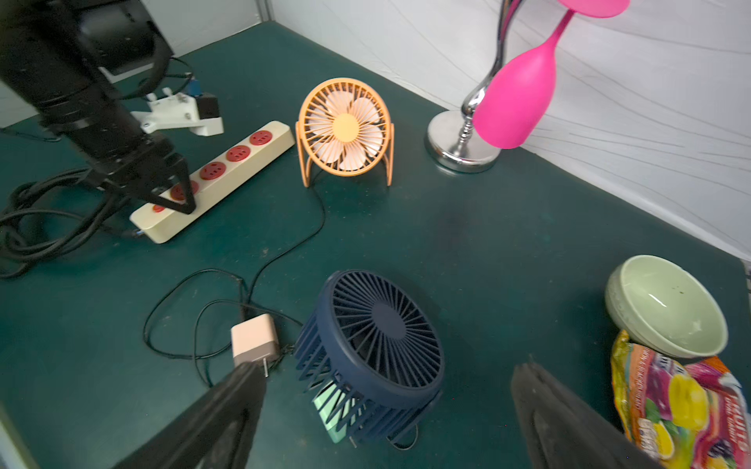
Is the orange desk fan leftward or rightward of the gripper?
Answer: Left.
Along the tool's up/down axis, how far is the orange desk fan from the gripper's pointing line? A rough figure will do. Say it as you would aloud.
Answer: Up by thirty-eight millimetres.
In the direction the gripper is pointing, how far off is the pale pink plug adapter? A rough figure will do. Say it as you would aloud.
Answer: One hundred fifty millimetres.
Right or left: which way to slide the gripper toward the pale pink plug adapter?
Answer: Left.
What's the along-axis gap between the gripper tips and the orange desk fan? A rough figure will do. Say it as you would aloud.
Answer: Three hundred fifty-five millimetres.
